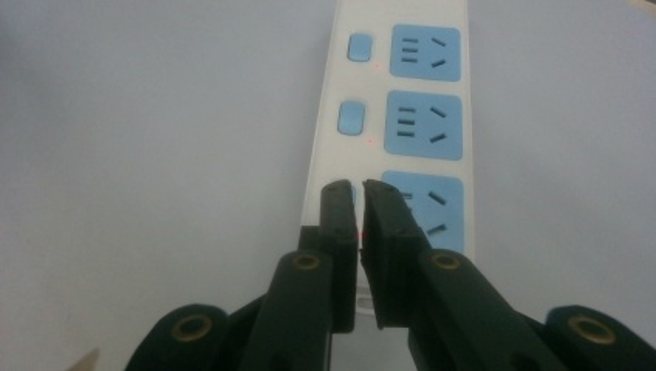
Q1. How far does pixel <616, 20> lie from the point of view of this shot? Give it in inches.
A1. The depth is 8.4 in.

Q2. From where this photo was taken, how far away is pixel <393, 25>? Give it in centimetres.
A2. About 17.6 cm from the camera.

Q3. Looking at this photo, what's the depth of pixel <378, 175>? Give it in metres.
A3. About 0.145 m.

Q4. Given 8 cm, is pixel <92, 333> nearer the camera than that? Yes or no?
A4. No

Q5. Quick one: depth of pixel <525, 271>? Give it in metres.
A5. The camera is 0.158 m from pixel <525, 271>.

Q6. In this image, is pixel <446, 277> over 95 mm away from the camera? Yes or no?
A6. No

